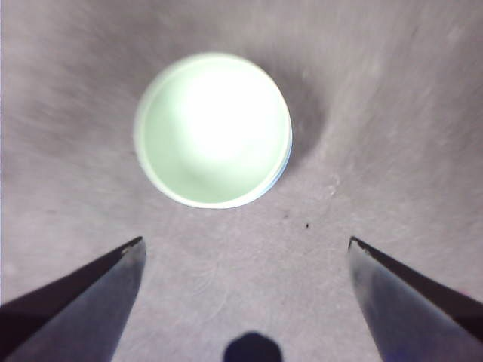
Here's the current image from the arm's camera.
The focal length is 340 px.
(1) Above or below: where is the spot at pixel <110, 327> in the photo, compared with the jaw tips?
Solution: below
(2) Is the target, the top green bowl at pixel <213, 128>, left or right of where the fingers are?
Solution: left
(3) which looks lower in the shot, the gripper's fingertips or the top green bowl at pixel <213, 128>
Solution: the gripper's fingertips
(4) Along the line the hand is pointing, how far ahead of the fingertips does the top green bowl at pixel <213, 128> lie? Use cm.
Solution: 23.5 cm
